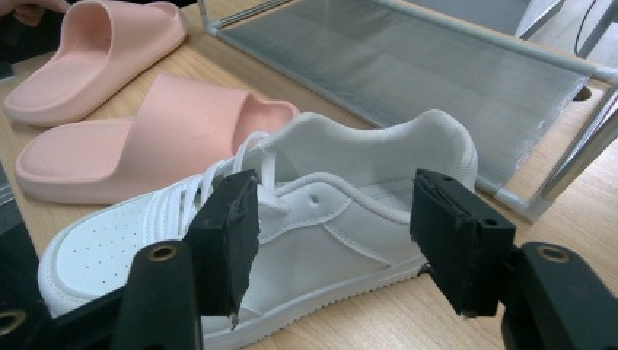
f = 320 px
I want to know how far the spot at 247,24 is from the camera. 49.3 cm
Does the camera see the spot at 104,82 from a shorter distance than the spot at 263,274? No
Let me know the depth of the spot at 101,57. 39.7 cm
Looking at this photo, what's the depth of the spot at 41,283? 17.8 cm
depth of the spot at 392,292 22.0 cm
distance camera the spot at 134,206 20.0 cm
